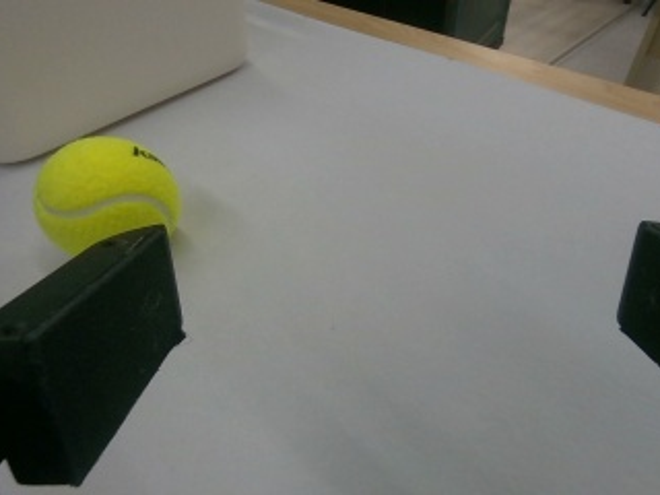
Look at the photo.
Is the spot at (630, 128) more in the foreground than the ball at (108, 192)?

No

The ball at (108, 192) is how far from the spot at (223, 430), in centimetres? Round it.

About 12cm

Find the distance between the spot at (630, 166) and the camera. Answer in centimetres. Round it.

About 29cm

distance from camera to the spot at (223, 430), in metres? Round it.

About 0.19m

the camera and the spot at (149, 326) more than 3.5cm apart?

Yes

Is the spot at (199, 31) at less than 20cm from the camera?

No

